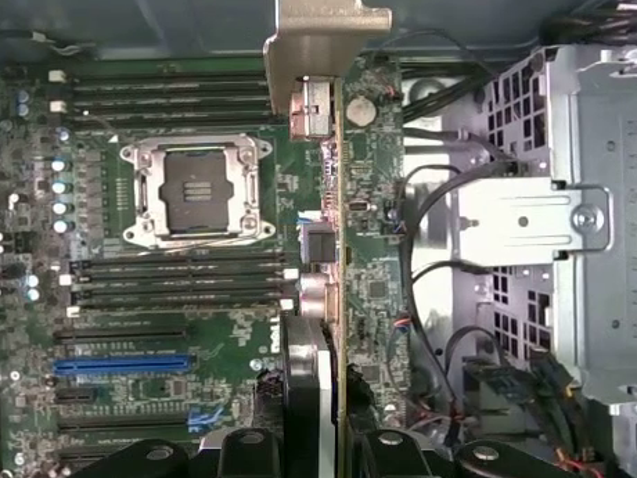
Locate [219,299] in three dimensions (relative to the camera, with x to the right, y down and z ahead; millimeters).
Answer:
(-68, 42, 372)

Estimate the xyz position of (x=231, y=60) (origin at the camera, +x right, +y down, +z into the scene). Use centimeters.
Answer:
(-5.9, -12.2, 36.9)

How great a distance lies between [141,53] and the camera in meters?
0.361

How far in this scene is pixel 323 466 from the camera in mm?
130

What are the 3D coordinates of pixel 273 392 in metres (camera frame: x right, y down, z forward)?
(-0.012, 0.040, 0.141)

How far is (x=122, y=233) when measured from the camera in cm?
36.5

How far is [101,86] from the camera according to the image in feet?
1.184

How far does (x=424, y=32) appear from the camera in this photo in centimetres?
34.2

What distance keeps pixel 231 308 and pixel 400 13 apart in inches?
8.38

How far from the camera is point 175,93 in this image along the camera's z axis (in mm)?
366

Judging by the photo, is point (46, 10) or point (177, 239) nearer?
point (46, 10)

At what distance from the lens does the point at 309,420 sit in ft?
0.423

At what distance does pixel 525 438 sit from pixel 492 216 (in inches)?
5.09

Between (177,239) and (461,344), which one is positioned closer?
(177,239)

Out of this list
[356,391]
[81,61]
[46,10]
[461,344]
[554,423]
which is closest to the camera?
[356,391]

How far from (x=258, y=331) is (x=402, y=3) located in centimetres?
22.5

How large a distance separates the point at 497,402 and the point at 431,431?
0.079 m

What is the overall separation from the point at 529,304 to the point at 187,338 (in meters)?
0.223

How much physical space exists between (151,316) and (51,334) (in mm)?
70

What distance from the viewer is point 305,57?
13.1 centimetres

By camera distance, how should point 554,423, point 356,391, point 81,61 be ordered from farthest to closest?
point 81,61 > point 554,423 > point 356,391

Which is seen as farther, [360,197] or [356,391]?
[360,197]

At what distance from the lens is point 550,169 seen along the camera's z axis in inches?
12.25
